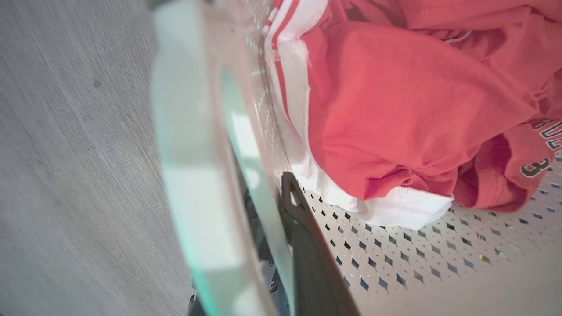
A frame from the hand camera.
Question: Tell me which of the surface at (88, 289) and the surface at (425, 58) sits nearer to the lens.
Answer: The surface at (425, 58)

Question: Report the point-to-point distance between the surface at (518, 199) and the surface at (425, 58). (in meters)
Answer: Approximately 0.149 meters

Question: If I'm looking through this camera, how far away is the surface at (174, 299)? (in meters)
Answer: Approximately 0.506 meters

